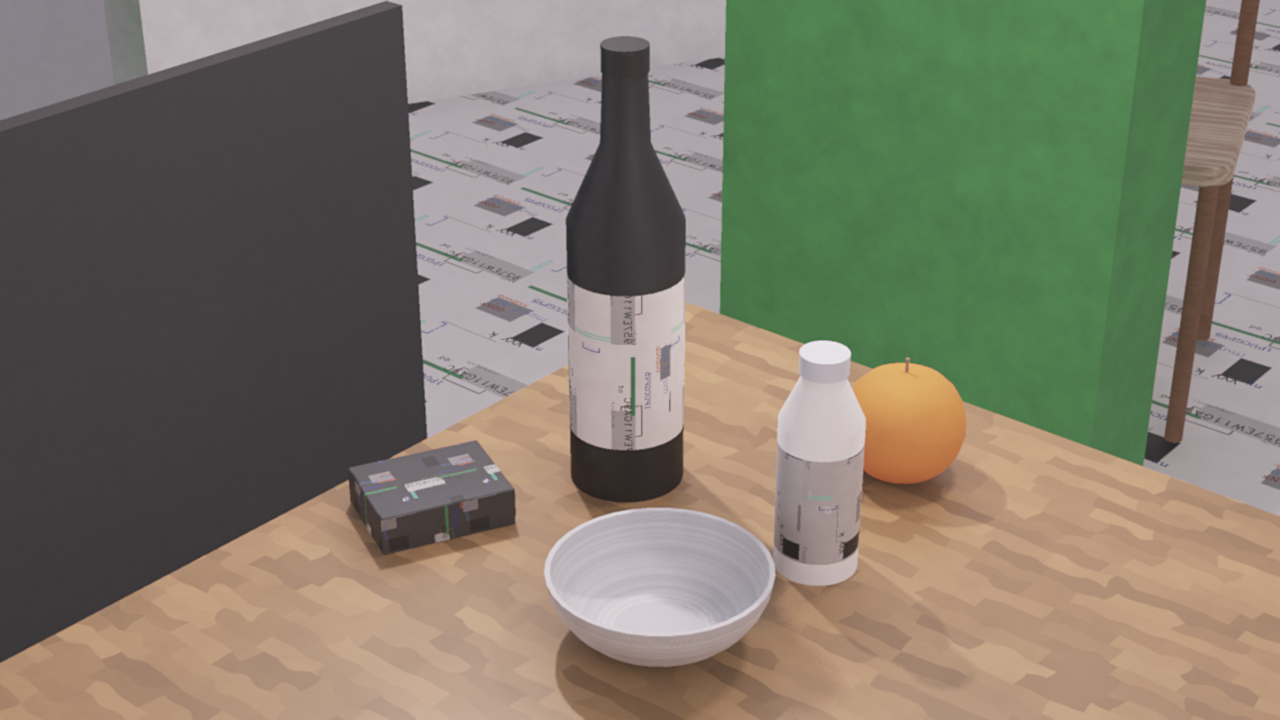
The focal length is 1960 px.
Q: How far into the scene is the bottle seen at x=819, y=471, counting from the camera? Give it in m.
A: About 1.17 metres
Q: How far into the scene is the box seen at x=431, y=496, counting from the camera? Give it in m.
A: About 1.25 metres
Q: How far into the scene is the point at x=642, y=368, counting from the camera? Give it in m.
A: About 1.25 metres
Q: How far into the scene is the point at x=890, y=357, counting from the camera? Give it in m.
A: About 2.62 metres
